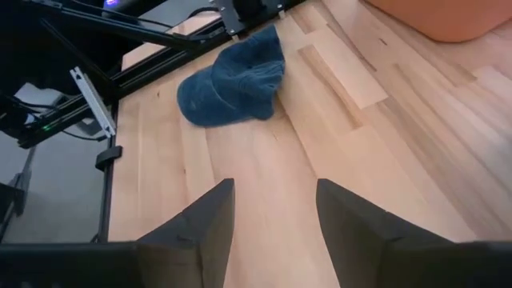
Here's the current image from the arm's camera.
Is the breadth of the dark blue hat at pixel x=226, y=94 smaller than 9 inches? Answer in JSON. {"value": true}
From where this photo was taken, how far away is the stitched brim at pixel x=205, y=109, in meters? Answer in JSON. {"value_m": 0.431}
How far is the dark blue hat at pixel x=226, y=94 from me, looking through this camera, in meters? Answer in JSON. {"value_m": 0.409}
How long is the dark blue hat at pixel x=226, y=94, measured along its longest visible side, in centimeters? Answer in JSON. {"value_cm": 18.8}
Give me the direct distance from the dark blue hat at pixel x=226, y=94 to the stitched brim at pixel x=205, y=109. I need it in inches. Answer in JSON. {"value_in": 1.9}
